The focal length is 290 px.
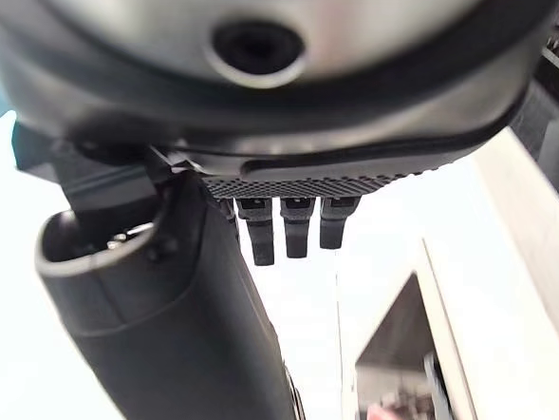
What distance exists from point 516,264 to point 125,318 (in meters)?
0.17

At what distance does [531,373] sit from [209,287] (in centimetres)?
15.2

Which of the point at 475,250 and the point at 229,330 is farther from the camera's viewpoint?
the point at 475,250

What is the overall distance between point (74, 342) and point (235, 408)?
0.04 metres

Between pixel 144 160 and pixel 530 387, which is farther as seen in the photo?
pixel 530 387

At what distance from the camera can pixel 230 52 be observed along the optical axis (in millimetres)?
45

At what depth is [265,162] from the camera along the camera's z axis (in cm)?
6.2

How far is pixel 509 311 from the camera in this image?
0.14 metres

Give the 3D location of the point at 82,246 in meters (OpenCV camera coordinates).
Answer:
(-0.040, 0.007, 0.057)

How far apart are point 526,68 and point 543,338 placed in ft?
0.41

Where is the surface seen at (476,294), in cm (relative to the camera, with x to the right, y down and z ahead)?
(11.4, 4.8, 16.3)

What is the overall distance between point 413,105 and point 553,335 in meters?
0.13

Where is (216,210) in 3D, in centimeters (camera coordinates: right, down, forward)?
(-1.5, 0.0, 6.7)

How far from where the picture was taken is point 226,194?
0.09m

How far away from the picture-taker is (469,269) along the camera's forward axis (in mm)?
173

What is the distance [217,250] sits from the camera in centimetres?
6.2

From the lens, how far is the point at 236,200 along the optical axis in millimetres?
108

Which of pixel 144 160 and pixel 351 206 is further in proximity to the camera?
pixel 351 206

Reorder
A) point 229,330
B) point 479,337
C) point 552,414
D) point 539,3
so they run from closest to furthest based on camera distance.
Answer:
point 539,3
point 229,330
point 552,414
point 479,337

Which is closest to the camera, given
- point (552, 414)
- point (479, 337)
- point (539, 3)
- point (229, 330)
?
point (539, 3)

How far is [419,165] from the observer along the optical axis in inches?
2.47

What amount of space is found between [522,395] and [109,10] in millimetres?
195

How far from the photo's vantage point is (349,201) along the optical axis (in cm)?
11.8
